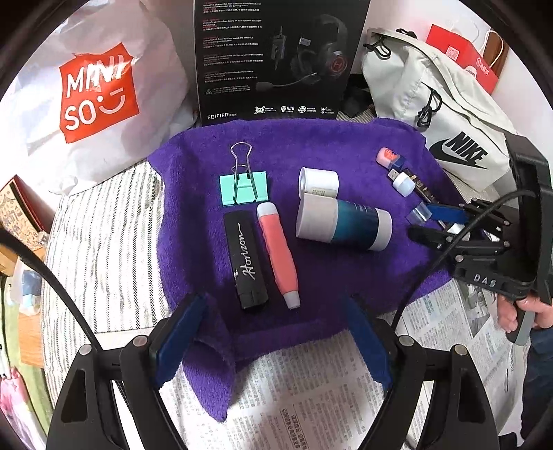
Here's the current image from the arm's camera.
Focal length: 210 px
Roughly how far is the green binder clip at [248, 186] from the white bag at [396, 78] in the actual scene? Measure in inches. My estimate is 11.3 in.
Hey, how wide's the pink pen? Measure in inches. Probably around 0.6 in.
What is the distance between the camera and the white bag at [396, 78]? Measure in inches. Looks like 8.2 in.
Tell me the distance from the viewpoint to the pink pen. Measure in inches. Depth: 6.7 in.
